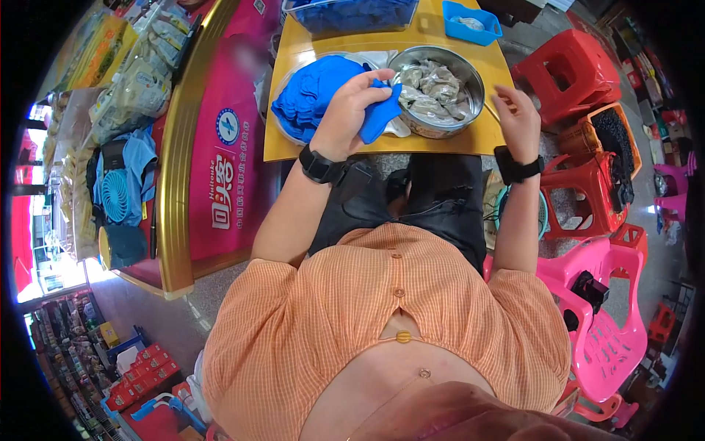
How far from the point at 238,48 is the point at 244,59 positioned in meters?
0.041

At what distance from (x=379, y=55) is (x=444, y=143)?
25.4cm

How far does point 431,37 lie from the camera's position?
0.385m

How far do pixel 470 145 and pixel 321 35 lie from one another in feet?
1.449

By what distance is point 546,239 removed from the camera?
794 mm

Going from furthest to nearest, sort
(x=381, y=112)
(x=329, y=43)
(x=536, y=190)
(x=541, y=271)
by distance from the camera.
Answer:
(x=541, y=271)
(x=329, y=43)
(x=536, y=190)
(x=381, y=112)

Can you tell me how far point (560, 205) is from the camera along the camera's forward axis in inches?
30.52

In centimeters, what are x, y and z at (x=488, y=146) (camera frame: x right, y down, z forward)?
(27.6, -17.0, 39.6)

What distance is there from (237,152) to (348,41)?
1.258 ft

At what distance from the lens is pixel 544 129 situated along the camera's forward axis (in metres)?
0.752

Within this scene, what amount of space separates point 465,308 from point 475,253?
0.798 feet

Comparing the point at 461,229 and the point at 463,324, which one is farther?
the point at 461,229

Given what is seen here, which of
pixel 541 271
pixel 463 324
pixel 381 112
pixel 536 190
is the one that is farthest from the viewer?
pixel 541 271

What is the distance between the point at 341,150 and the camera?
0.890ft

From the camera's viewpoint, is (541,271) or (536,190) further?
(541,271)

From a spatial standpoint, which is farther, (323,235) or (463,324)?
(323,235)

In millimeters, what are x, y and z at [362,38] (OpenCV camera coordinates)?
(13, -450, 400)

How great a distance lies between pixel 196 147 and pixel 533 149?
0.582 m

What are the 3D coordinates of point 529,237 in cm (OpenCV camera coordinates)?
(29.3, 1.8, 30.2)

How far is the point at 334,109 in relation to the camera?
0.246 meters

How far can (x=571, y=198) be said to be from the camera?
743 millimetres

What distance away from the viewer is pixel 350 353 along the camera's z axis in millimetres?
182

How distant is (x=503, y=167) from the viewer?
0.328 meters
